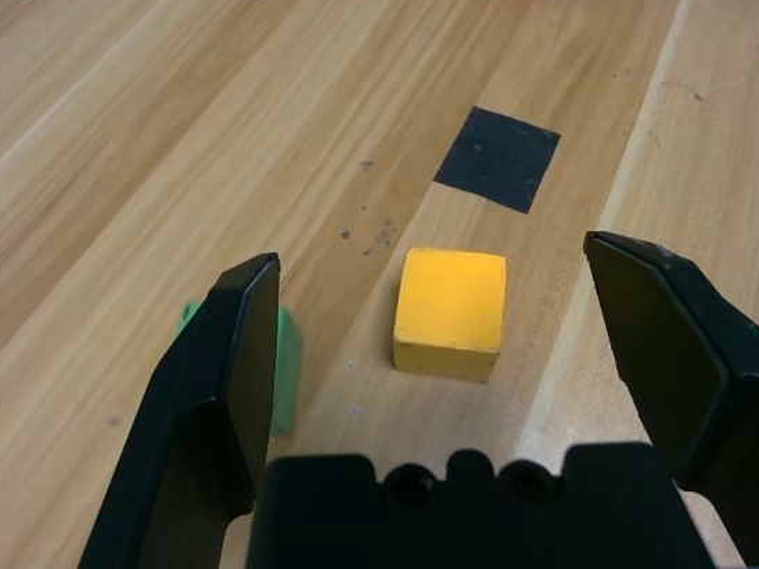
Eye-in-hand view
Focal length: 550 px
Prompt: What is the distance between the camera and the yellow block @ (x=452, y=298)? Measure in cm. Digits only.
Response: 20.0

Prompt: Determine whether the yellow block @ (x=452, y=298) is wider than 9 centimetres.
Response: no

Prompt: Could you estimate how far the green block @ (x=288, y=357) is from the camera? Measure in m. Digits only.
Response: 0.222

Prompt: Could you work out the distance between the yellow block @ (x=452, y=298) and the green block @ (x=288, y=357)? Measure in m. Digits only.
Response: 0.071

